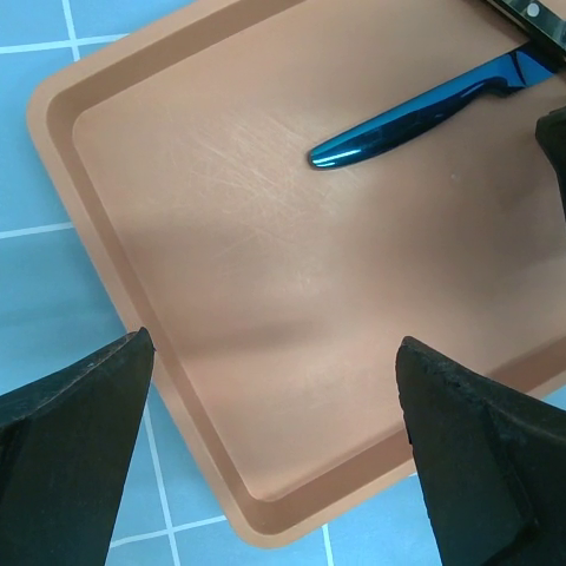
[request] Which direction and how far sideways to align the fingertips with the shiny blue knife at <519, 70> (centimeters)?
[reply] I'd say 12 centimeters to the right.
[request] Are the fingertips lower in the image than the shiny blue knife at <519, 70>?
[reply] Yes.
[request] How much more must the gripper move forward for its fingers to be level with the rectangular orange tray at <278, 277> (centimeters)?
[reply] Roughly 6 centimeters ahead of the tips.
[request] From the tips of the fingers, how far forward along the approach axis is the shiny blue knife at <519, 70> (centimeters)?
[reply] The shiny blue knife at <519, 70> is 14 centimeters ahead.
